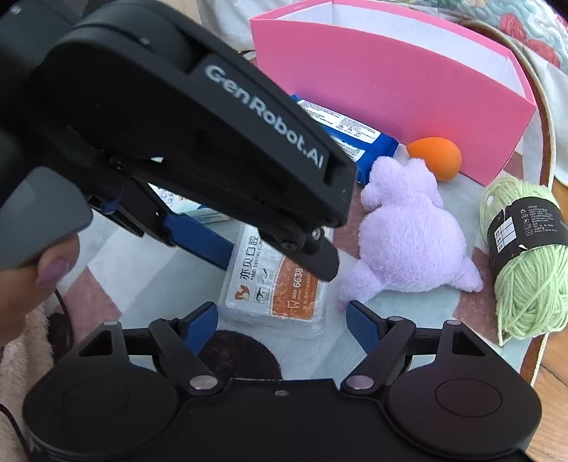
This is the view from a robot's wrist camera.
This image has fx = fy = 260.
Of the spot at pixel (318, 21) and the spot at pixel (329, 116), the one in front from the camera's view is the spot at pixel (329, 116).
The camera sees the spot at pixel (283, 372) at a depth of 14.7 cm.
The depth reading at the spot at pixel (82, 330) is 16.3 cm.
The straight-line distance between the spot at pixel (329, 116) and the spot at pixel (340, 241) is 13.3 cm.
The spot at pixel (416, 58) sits 14.9 cm from the camera.
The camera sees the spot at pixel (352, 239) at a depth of 18.7 cm.
